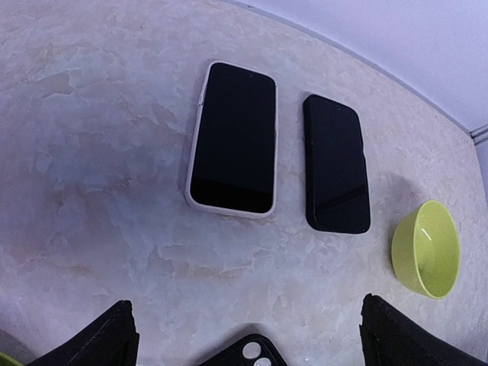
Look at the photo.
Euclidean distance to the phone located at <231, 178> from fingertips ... 5.3 in
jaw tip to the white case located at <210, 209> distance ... 4.7 in
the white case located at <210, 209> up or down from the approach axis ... down
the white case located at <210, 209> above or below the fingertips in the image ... above
